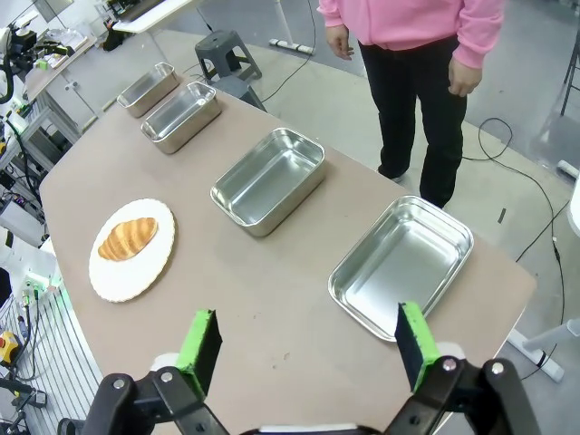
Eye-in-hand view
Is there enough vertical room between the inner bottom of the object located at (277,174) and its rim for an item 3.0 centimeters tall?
yes
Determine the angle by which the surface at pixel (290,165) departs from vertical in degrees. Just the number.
87
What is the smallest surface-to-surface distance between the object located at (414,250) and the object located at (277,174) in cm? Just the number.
12.6
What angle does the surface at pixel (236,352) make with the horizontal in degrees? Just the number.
0
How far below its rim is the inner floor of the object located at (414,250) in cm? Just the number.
5.1
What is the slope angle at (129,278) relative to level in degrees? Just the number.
6
